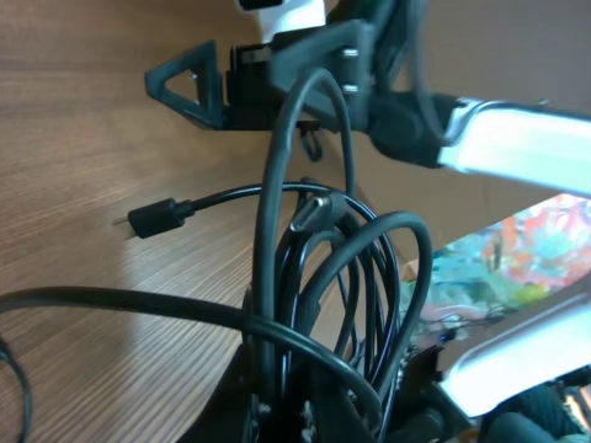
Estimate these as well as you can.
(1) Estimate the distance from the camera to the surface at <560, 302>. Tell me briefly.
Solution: Roughly 35.4 centimeters.
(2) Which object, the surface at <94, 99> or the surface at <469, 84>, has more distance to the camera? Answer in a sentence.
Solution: It's the surface at <469, 84>.
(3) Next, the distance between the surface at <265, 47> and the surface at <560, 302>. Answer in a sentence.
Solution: The distance is about 32.9 centimeters.
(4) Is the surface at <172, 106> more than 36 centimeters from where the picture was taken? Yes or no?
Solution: No.
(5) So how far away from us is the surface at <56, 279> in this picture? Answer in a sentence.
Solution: The depth is 31.2 centimeters.
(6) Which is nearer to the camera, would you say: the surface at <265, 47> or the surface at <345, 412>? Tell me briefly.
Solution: The surface at <345, 412>, by the look of it.
